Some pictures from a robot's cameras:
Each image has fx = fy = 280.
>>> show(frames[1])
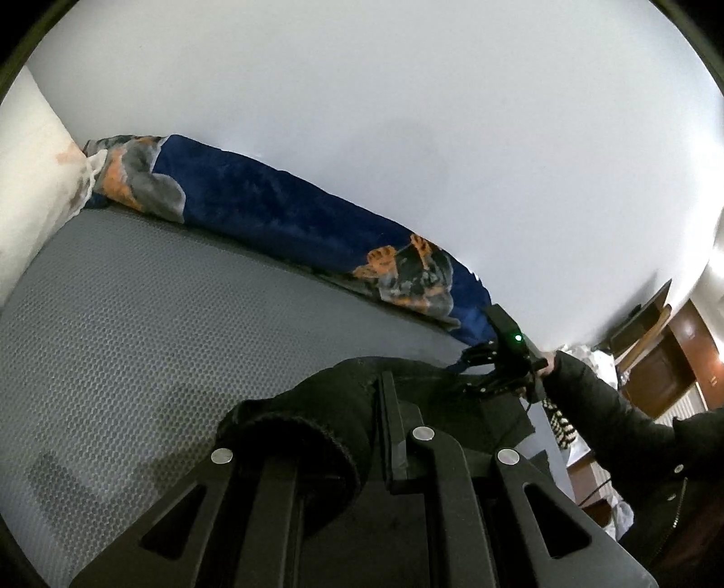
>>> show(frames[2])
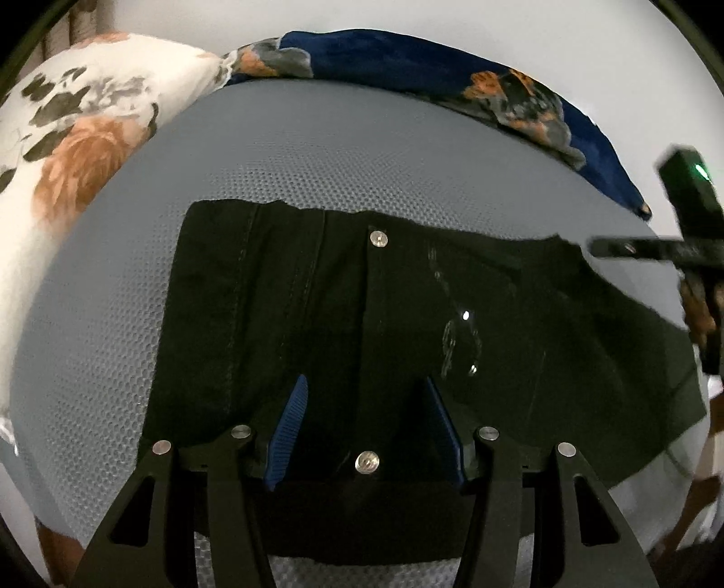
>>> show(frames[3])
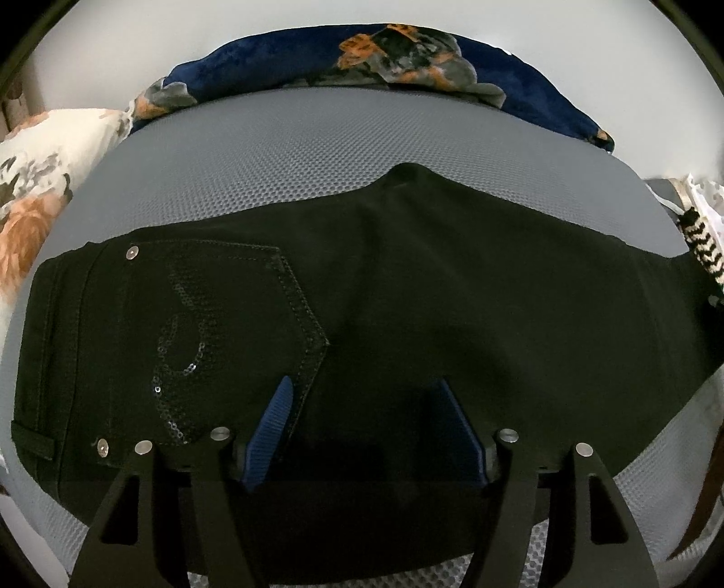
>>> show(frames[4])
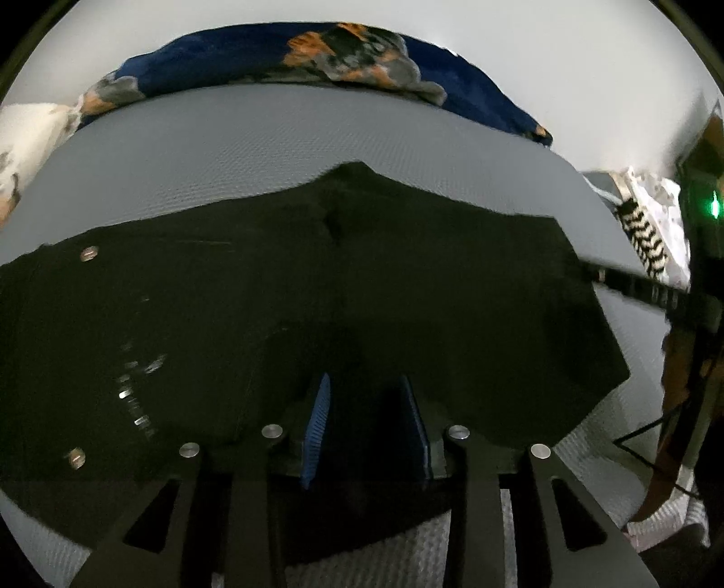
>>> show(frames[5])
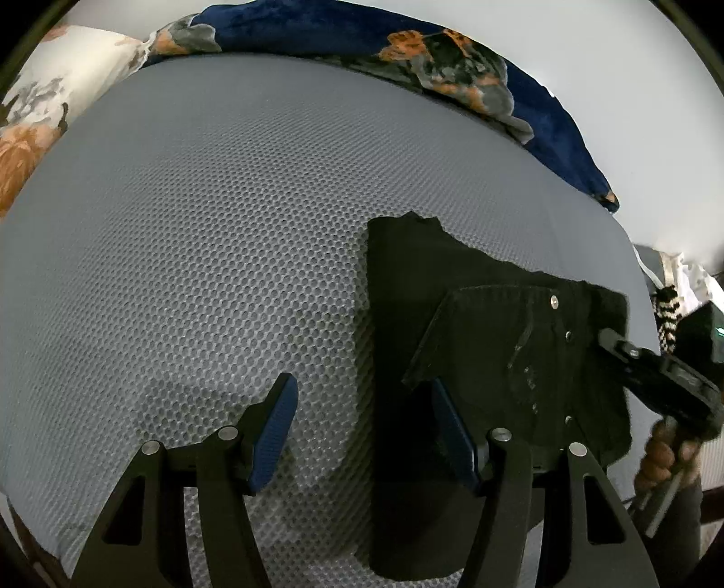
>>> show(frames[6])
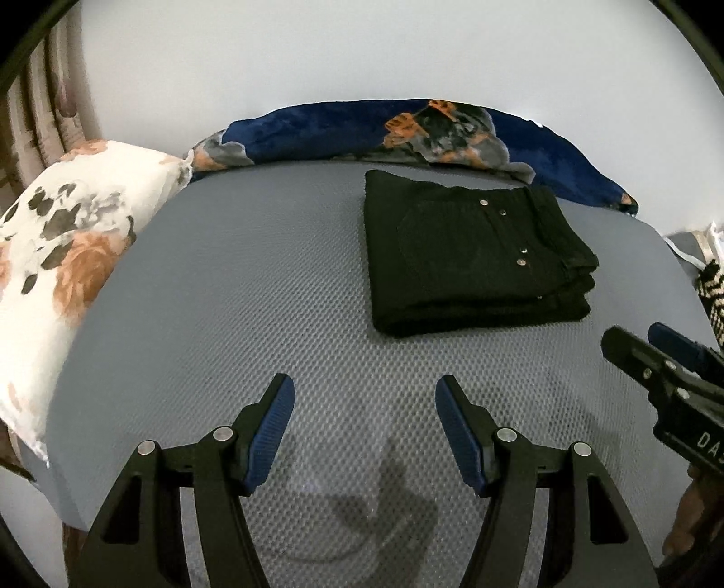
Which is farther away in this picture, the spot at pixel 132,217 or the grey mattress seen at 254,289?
the spot at pixel 132,217
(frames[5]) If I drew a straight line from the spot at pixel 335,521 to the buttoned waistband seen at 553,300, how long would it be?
around 20.4 cm
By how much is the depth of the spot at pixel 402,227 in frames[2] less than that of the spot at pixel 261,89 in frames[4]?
14.7 cm
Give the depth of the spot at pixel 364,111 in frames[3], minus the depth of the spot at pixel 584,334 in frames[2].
12.8 cm
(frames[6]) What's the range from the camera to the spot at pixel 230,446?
around 7.1 cm
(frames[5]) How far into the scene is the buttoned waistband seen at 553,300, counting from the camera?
around 16.8 cm
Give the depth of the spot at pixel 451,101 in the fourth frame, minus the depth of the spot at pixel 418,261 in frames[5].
22.1 cm
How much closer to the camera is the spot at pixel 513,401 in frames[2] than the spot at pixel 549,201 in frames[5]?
19.6 cm
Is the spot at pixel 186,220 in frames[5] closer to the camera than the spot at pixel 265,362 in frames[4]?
no
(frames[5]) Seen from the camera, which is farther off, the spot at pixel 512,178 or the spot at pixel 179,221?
the spot at pixel 512,178
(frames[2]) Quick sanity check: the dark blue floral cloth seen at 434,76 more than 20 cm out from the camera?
yes
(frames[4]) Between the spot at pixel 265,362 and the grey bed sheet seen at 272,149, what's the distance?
around 20.3 cm
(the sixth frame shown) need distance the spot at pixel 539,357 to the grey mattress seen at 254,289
around 29.4 cm
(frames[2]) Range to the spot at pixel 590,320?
around 16.4 cm
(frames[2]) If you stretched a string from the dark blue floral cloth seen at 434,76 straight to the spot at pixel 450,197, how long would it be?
around 27.6 cm
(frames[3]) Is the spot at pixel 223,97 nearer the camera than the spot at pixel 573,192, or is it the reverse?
the spot at pixel 573,192
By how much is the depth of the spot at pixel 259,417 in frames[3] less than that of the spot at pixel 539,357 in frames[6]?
13.9 cm
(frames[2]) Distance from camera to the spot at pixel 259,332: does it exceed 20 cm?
no
